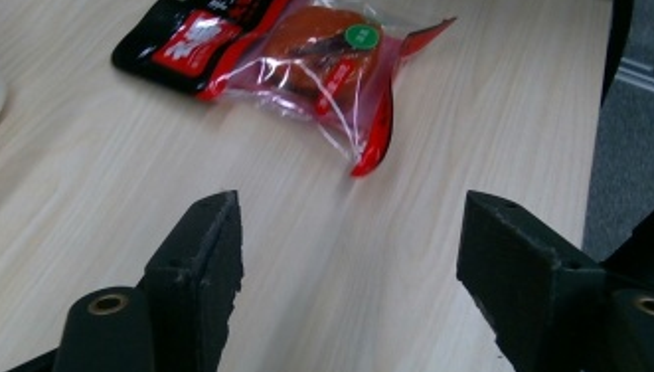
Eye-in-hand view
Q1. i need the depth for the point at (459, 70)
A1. around 9.7 in

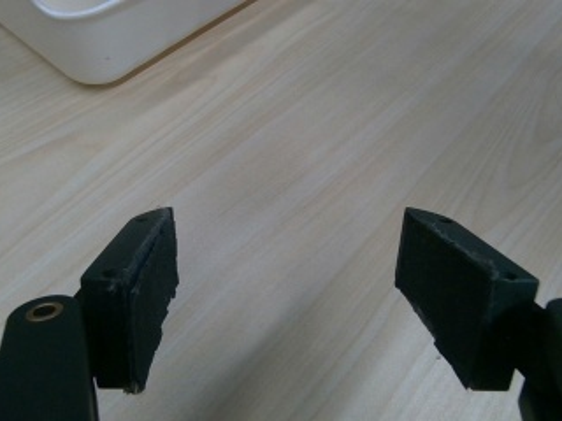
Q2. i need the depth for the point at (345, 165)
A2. around 8.0 in

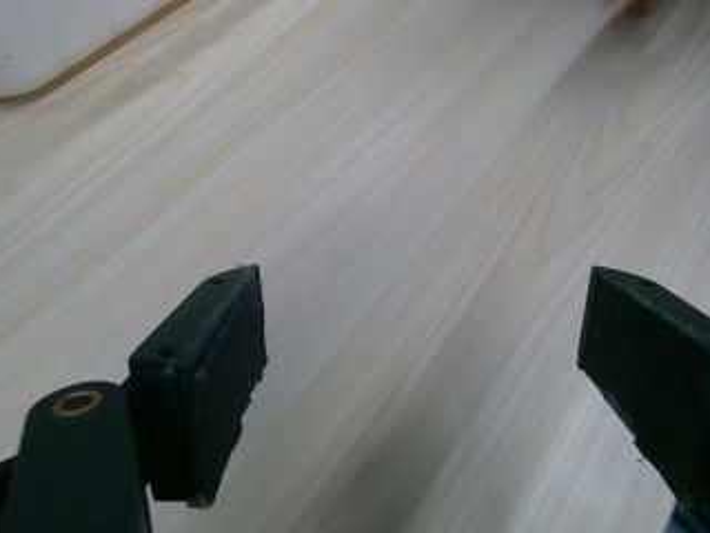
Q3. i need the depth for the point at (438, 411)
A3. around 5.7 in

